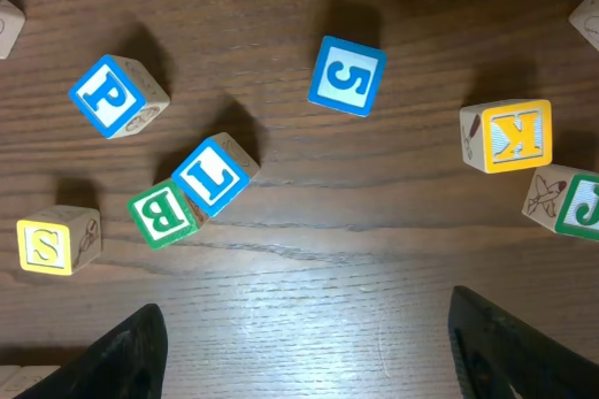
finger alignment to the cube @ column 118, row 96 ... left by 8.6 centimeters, up by 3.8 centimeters
the cube @ column 118, row 96 distance to camera ... 17.9 centimeters
